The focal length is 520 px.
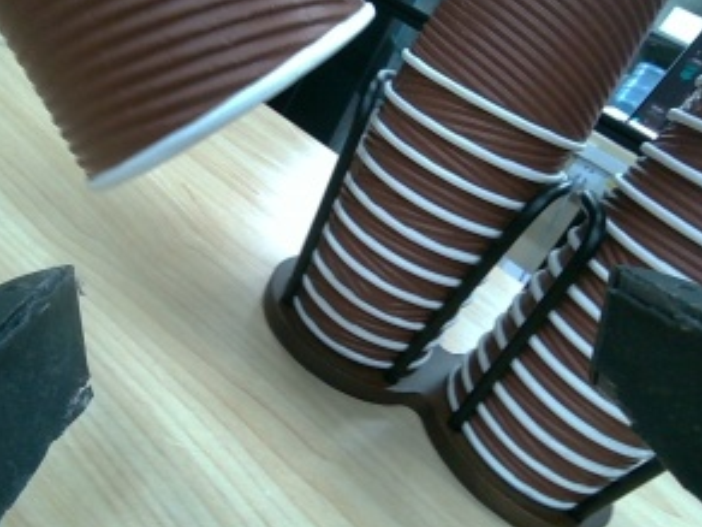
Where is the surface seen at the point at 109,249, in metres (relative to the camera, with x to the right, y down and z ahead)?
(-0.122, -0.007, 0.252)

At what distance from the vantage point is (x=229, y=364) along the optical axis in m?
0.23

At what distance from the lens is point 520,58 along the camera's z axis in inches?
7.68

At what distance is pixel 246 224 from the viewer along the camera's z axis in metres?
0.34

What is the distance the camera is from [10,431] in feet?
0.21

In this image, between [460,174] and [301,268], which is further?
[301,268]

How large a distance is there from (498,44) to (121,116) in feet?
0.48

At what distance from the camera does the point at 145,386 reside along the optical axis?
198 millimetres

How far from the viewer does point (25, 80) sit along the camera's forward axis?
1.166ft

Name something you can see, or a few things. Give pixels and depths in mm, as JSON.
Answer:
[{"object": "held cup", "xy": [157, 49], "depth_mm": 100}]

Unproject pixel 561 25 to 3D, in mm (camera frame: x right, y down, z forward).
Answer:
(73, -84, 191)

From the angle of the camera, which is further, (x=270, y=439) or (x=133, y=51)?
(x=270, y=439)

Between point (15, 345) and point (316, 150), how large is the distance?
19.35 inches

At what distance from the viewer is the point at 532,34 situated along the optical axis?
0.633 feet

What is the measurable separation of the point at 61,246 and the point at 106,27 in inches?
6.71

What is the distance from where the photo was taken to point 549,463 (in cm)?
23.6

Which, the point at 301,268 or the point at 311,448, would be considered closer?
the point at 311,448

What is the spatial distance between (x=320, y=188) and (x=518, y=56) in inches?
10.86
